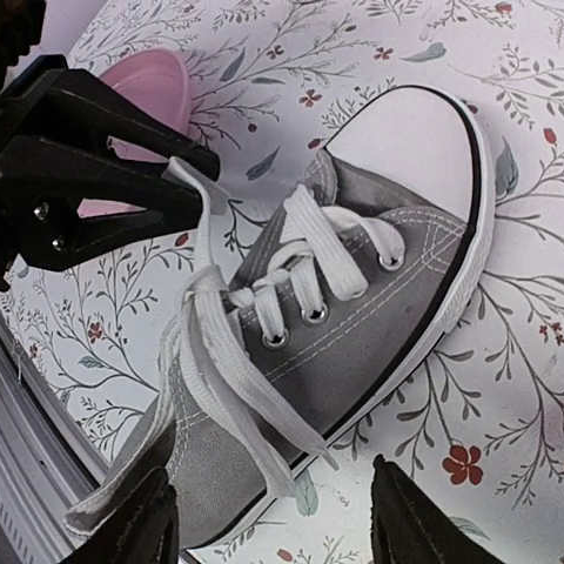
**What's the approach distance from the fingertips to the plate at (154, 81)?
(a) 0.133 meters
(b) 0.288 meters**
(b)

**sideways offset the plate at (154, 81) vs gripper
(a) right 0.098 meters
(b) left 0.098 meters**
(b)

**vertical offset, wrist-cam image, gripper line to the plate at (154, 81)
(a) down 0.110 meters
(b) up 0.110 meters**
(b)

